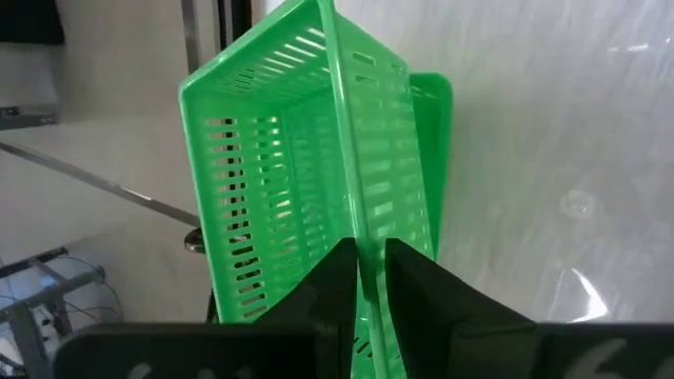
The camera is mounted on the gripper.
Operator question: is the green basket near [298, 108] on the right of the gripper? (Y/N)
N
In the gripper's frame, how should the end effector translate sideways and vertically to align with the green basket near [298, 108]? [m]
0.035 metres left and 0.033 metres up
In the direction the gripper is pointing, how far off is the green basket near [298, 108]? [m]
about 0.110 metres
